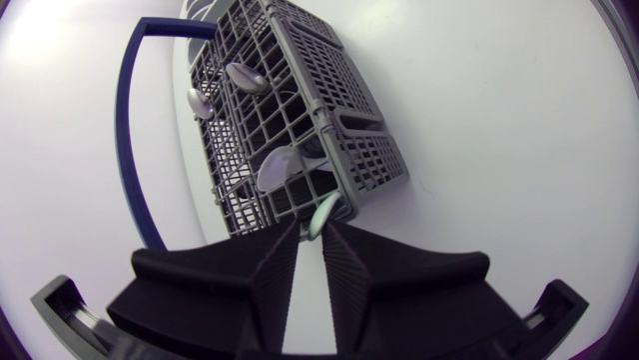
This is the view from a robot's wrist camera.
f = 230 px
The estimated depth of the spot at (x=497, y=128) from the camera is 15 cm.
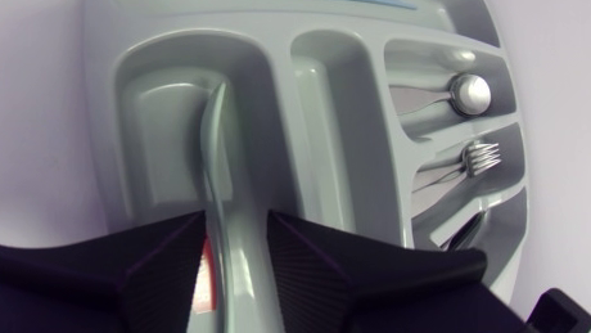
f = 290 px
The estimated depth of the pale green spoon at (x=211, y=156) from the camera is 11 cm.
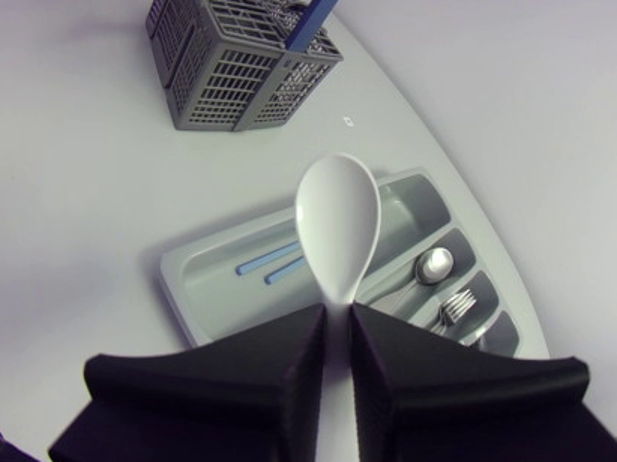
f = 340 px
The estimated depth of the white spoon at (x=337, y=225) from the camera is 10 cm.
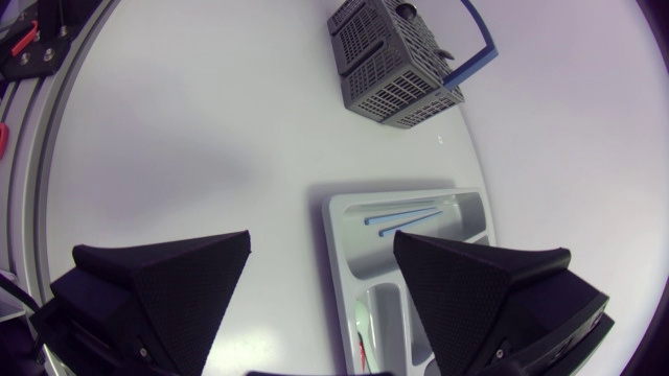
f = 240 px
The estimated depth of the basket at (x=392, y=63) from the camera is 25 cm.
